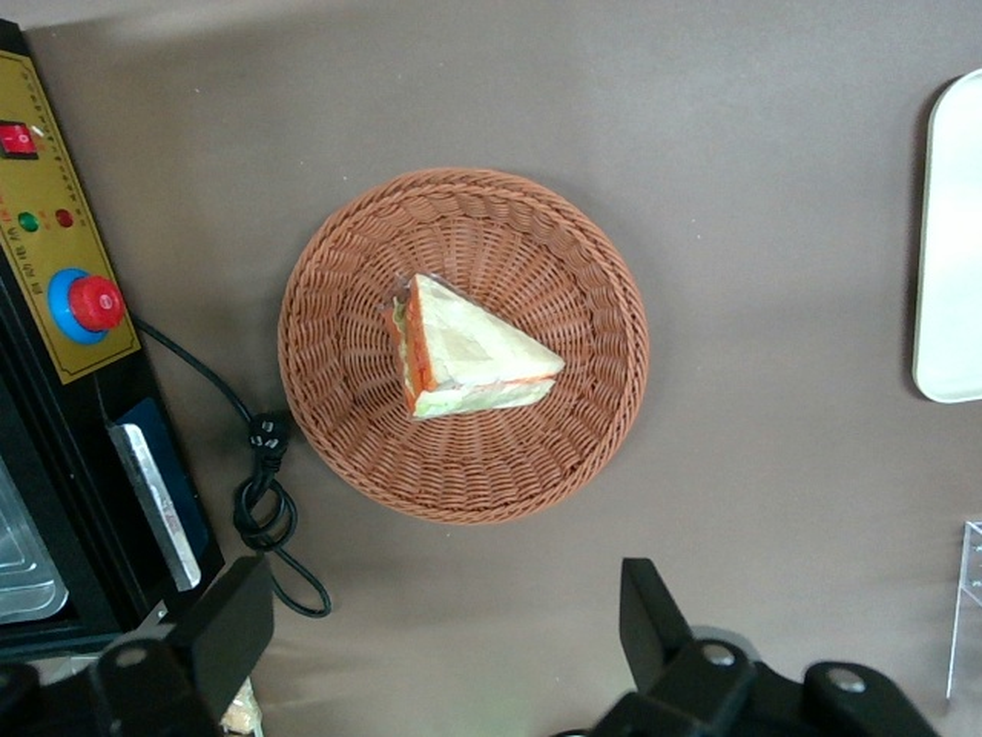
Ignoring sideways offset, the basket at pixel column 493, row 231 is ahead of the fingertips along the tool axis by 0.339 m.
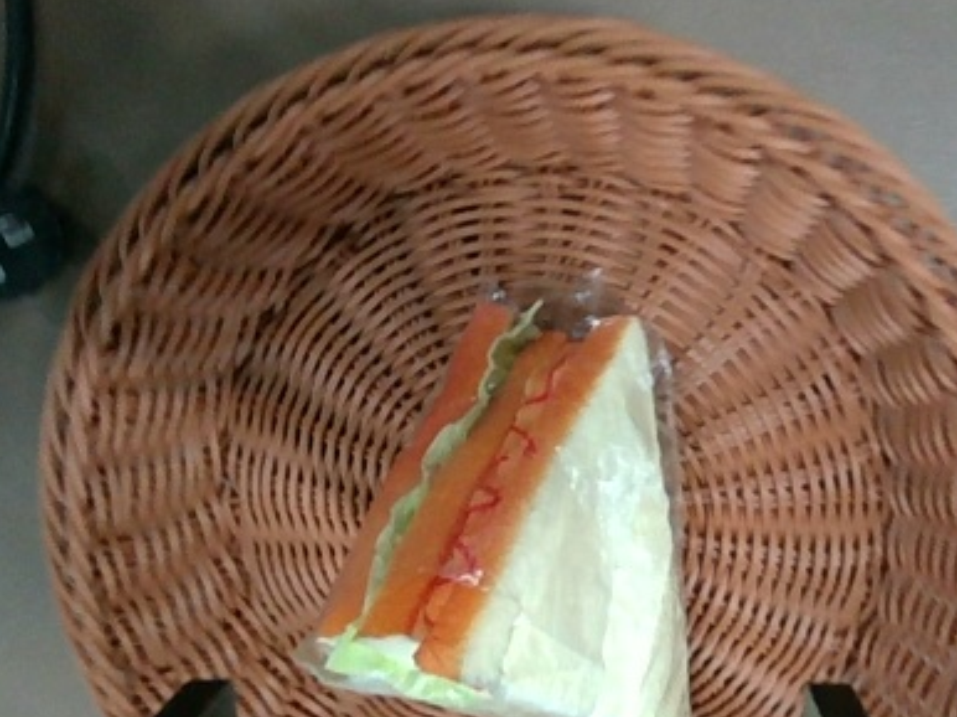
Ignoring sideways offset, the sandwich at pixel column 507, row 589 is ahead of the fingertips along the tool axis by 0.037 m.
